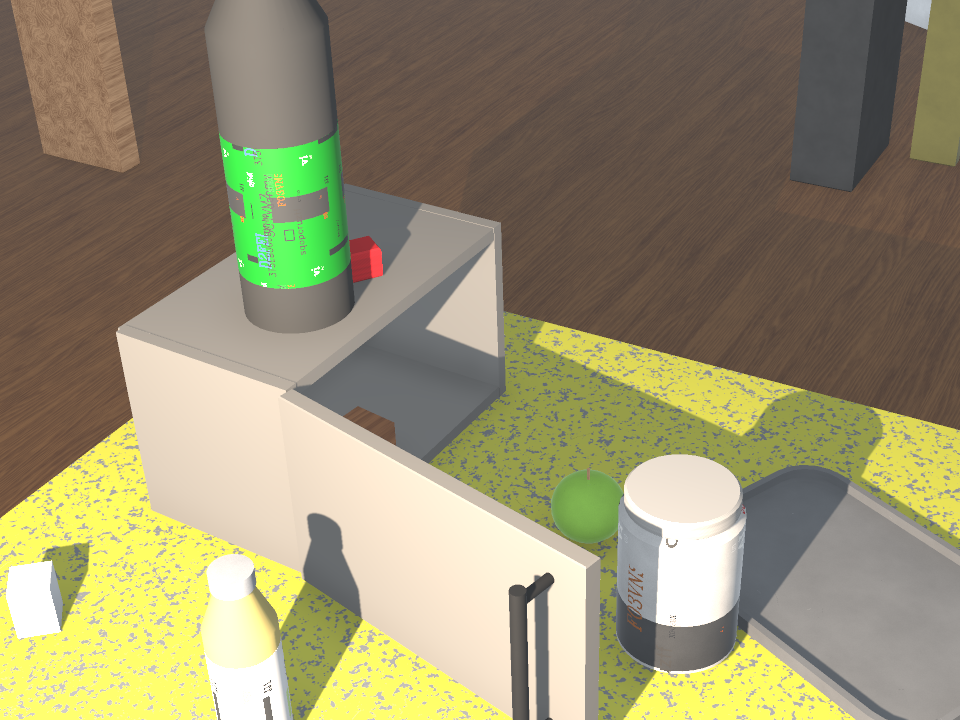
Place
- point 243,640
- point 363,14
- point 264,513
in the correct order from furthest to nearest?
point 363,14
point 264,513
point 243,640

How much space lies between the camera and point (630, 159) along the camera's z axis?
366.0 centimetres

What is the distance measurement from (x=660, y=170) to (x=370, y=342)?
2.320 meters

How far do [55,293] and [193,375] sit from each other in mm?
2212

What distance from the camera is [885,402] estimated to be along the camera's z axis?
2.704 m

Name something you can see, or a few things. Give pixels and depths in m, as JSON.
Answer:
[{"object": "block", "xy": [34, 599], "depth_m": 1.065}]

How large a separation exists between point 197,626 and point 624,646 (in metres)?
0.324

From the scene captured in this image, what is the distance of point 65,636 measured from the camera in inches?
42.63

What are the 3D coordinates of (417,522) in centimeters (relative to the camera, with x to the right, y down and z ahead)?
(-4.3, 11.1, 97.2)

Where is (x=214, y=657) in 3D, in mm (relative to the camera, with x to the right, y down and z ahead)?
(-171, 192, 920)

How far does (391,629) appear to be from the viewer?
1059mm

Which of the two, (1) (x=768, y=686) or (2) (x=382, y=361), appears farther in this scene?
(2) (x=382, y=361)

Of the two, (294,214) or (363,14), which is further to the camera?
(363,14)

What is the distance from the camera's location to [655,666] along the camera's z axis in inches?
40.24

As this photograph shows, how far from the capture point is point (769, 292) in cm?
306.7

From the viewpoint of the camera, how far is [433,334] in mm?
1343

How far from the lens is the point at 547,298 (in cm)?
307.8

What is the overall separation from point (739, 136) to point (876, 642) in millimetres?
2855
